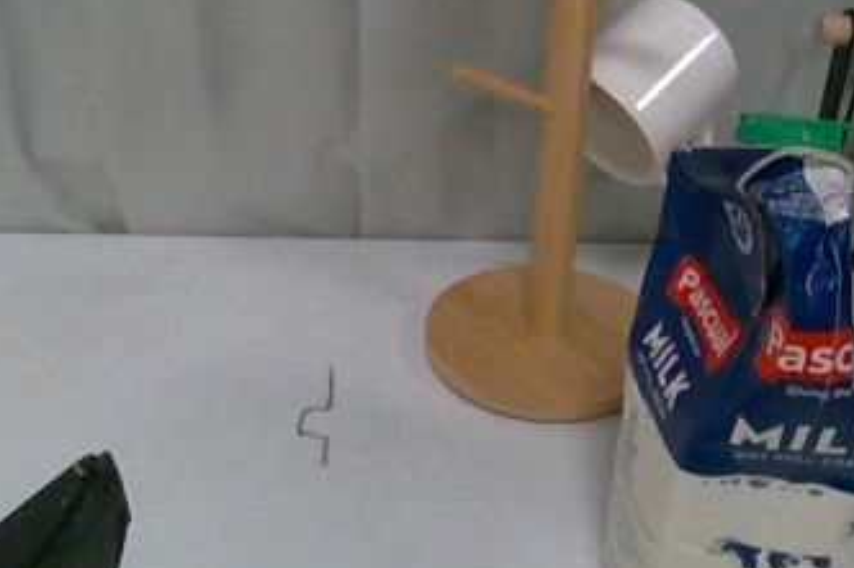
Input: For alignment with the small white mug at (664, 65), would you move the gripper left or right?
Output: Right.
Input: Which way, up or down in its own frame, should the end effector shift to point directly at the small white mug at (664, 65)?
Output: Down.
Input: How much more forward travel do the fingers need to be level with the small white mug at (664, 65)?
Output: 373 millimeters.
